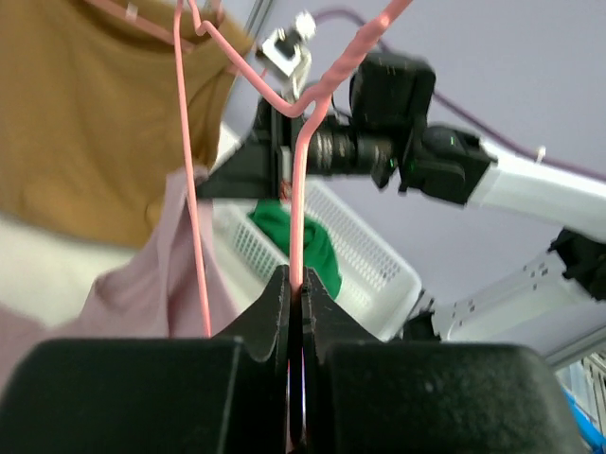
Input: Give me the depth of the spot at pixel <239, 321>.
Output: 92 mm
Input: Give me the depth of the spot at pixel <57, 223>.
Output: 491 mm
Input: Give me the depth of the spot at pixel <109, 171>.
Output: 512 mm
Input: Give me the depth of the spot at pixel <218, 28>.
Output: 416 mm
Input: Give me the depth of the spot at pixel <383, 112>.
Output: 337 mm
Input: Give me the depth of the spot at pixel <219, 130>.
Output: 520 mm
